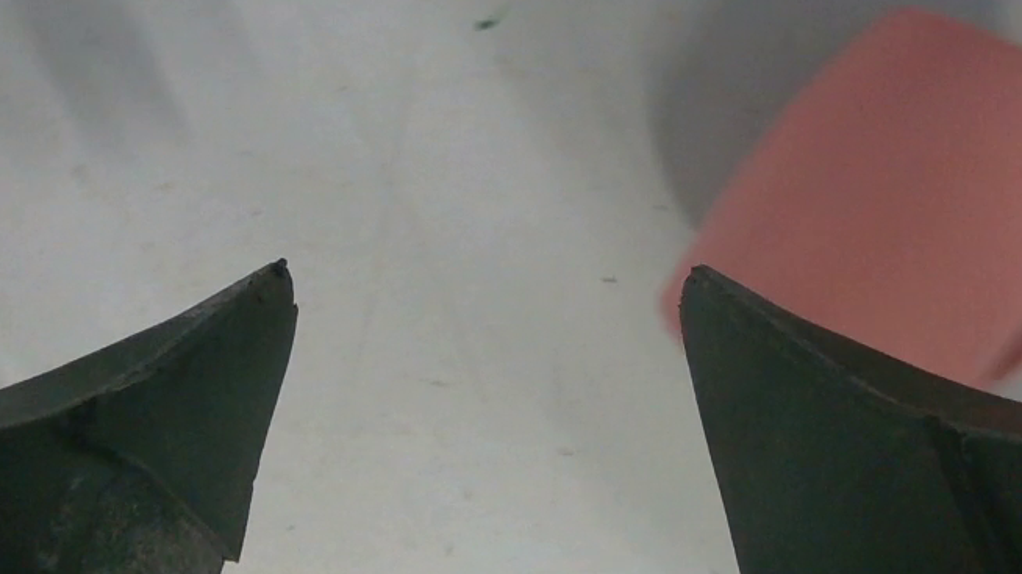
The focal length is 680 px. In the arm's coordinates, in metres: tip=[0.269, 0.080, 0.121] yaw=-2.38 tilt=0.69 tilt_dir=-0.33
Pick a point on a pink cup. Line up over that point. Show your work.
Pink cup: at (936, 154)
Going straight down, the gripper lands at: (596, 170)
Gap right in the picture: about 0.106 m
Gap up in the picture: about 0.017 m
Picture right, in the arm's axes = (cos(yaw), sin(yaw)) = (cos(-2.38), sin(-2.38)) = (-0.724, -0.690)
Picture up, in the arm's axes = (-sin(yaw), cos(yaw)) = (0.690, -0.724)
Move = gap right * picture right + gap up * picture up = 0.106 * (-0.724, -0.690) + 0.017 * (0.690, -0.724) = (-0.065, -0.085) m
New position = tip + move = (0.269, 0.080) + (-0.065, -0.085) = (0.204, -0.005) m
Length of the move = sqrt((-0.065)^2 + (-0.085)^2) = 0.107 m
Lined up to begin with (within 0.02 m)? 0.107 >= 0.02, so no
